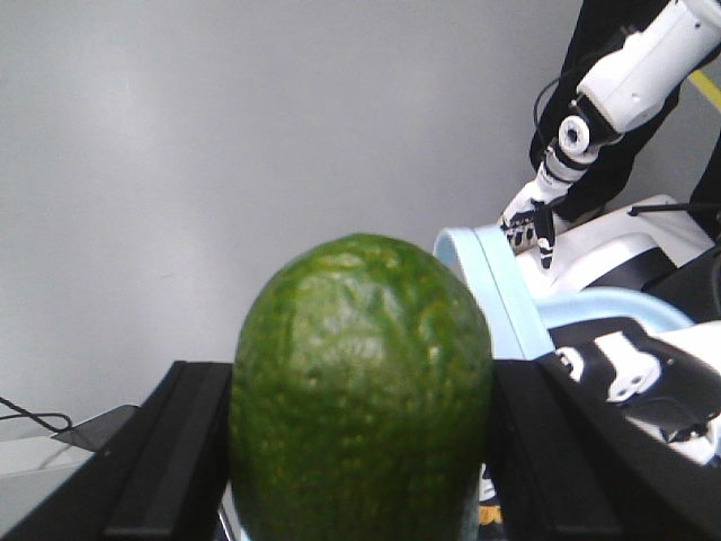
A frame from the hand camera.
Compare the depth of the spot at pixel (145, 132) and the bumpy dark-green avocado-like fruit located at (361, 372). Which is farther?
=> The spot at pixel (145, 132).
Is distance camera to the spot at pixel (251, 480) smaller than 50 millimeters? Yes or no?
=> No.
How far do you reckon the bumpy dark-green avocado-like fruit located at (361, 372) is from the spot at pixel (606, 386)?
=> 283 millimeters.
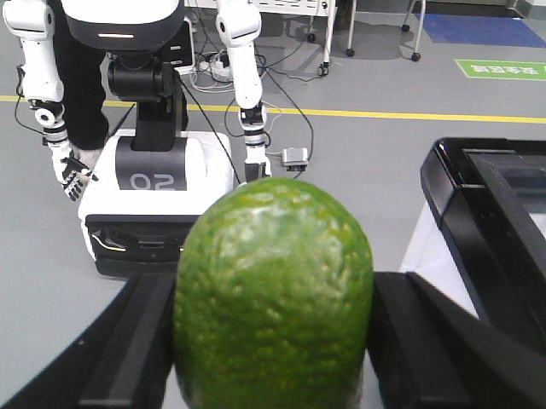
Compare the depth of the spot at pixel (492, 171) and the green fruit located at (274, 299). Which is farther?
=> The spot at pixel (492, 171).
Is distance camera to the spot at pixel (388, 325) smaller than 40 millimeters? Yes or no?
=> No.
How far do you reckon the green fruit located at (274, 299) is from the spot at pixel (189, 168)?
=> 1230 millimeters.
